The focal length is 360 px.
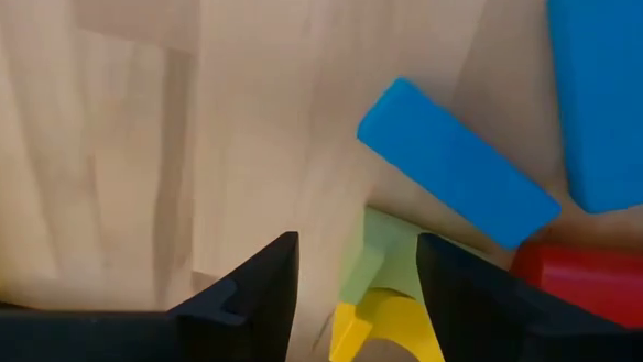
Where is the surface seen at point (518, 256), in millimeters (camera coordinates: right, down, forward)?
(80, 31, 145)

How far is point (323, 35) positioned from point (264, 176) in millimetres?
59

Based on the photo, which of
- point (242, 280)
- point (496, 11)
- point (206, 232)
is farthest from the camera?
point (206, 232)

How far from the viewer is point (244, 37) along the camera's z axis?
125 millimetres

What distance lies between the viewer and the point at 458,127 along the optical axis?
0.112 meters

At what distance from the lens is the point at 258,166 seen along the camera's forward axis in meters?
0.146

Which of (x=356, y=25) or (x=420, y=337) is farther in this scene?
(x=420, y=337)

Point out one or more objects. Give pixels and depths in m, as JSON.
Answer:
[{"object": "yellow block", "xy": [387, 329], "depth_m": 0.141}]

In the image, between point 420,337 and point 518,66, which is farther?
point 420,337

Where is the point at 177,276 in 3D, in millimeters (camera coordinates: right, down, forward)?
(-72, 48, 177)

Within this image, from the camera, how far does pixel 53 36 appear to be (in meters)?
0.133

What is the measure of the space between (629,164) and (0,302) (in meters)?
0.304

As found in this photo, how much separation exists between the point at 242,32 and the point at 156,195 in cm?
8.1

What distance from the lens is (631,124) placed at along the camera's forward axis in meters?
0.106

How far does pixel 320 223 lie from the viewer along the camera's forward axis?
0.503ft

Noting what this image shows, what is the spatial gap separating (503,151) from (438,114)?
0.125 ft

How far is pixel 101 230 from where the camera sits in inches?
6.69

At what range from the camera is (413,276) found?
142 mm
